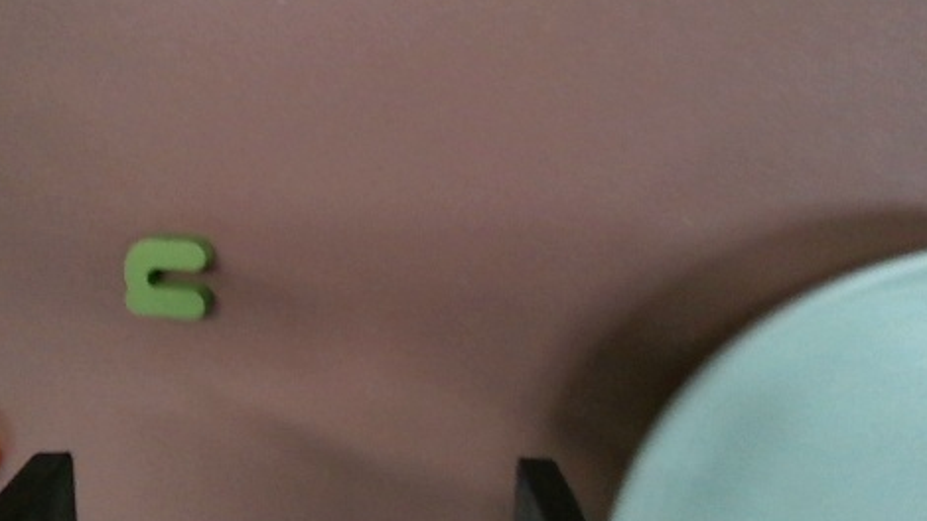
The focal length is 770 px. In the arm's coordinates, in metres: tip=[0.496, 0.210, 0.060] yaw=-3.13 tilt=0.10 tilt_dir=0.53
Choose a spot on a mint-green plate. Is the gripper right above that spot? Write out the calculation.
Mint-green plate: pixel (809, 466)
Spot straight below the gripper: (333, 358)
Error right in the image ≈ 0.139 m
Error up in the image ≈ -0.029 m
Image right, in the arm's axes = (cos(yaw), sin(yaw)) = (cos(-3.13), sin(-3.13)) = (-1.000, -0.012)
Image up, in the arm's axes = (-sin(yaw), cos(yaw)) = (0.012, -1.000)
Move = error right * image right + error up * image up = 0.139 * (-1.000, -0.012) + (-0.029) * (0.012, -1.000) = (-0.139, 0.027) m
Goal = tip + move = (0.496, 0.210) + (-0.139, 0.027) = (0.357, 0.237) m
Length of the move = sqrt((-0.139)^2 + 0.027^2) = 0.142 m
Lined up (within 0.02 m)? 0.142 >= 0.02, so no
